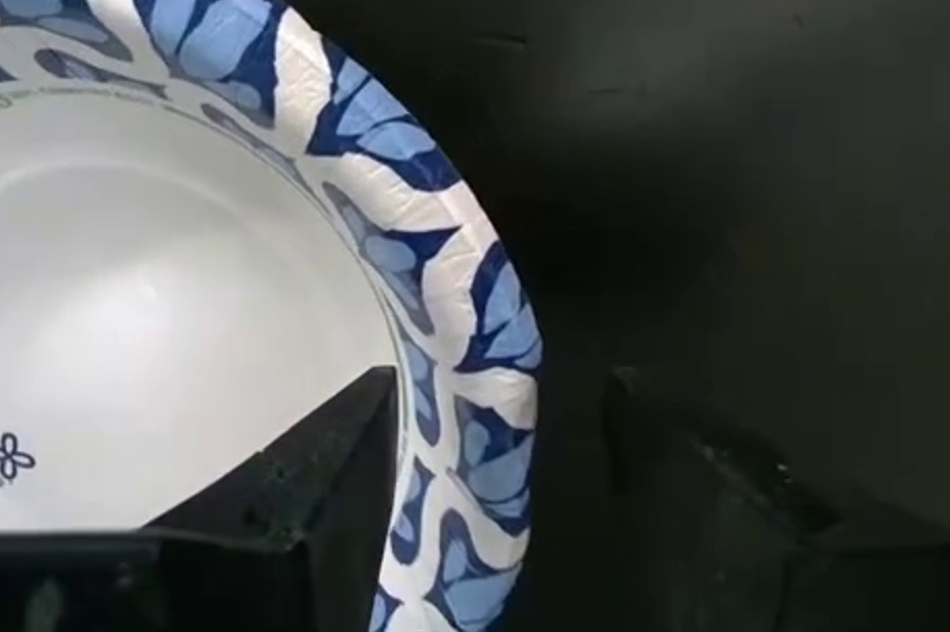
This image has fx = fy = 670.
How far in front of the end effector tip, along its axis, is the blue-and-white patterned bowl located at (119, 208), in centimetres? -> Close to 5.5 cm.
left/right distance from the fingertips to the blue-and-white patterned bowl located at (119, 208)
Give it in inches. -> Looks like 3.3 in to the left.
